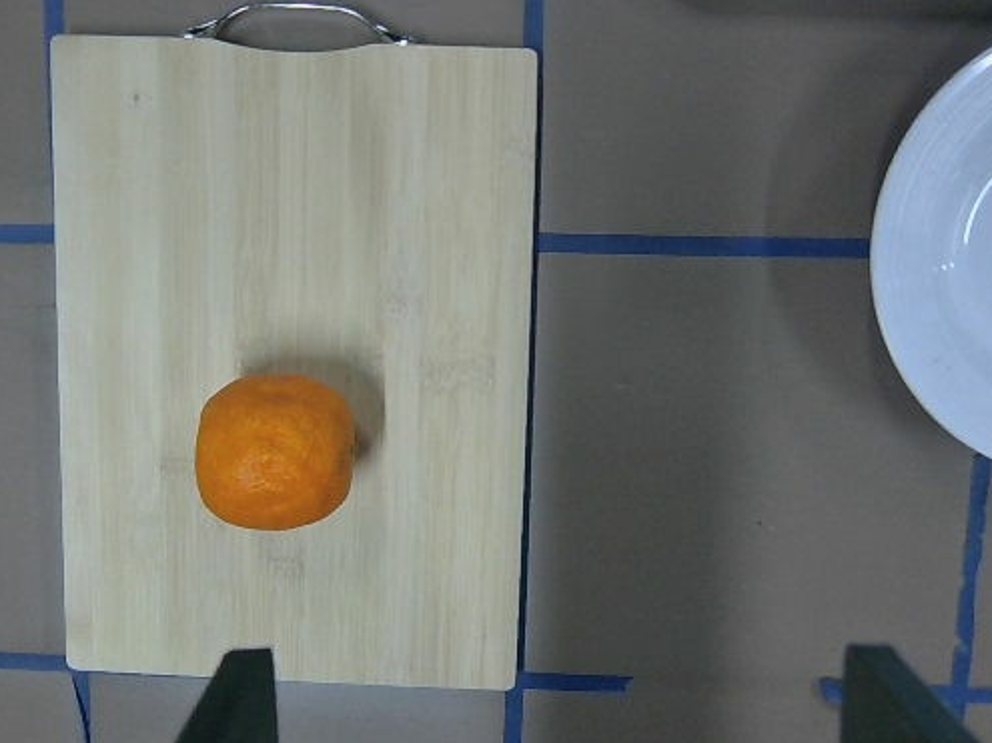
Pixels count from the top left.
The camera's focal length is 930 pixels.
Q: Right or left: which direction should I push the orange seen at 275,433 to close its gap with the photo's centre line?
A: Right
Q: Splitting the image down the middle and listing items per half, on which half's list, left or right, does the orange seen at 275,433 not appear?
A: Right
